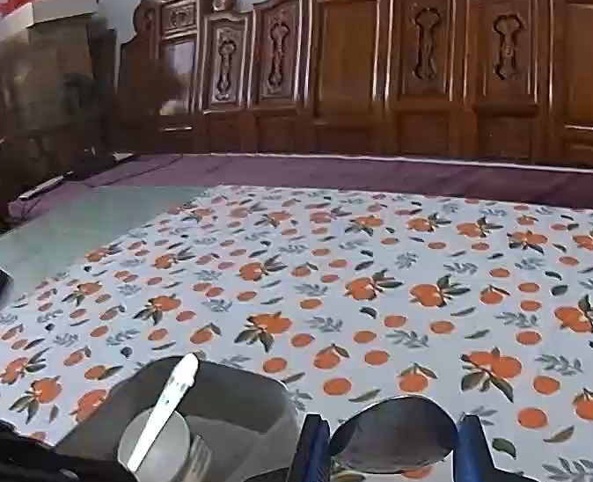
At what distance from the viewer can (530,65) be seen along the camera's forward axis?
120.6cm

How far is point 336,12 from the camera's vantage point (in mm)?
1492

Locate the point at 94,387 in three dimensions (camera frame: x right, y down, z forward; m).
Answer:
(-0.181, 0.122, 0.440)

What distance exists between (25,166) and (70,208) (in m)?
0.987

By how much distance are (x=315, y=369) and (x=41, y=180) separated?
1761 millimetres

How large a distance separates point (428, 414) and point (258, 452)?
7.00 inches

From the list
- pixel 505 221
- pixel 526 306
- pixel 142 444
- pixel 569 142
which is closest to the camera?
pixel 142 444

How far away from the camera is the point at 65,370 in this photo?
0.472 m

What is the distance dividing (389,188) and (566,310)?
76.6 centimetres

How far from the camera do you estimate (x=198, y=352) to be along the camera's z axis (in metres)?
0.467

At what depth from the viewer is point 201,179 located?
1.486m

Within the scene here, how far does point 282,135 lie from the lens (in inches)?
65.18

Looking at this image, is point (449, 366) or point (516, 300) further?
point (516, 300)

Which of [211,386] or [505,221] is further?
[505,221]

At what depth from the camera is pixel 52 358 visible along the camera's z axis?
19.59 inches

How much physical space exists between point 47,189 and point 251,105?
2.446 ft

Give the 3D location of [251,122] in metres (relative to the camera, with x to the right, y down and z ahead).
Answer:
(-0.152, -0.380, 1.720)

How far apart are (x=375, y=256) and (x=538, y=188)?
63.2cm

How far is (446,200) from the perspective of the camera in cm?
73.0

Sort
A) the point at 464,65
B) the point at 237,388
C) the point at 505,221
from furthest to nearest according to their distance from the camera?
the point at 464,65
the point at 505,221
the point at 237,388

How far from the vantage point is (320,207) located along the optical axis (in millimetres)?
775

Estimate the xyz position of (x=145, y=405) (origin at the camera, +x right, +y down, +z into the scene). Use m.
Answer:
(-0.107, 0.110, 0.352)

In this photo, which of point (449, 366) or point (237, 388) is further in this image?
point (449, 366)
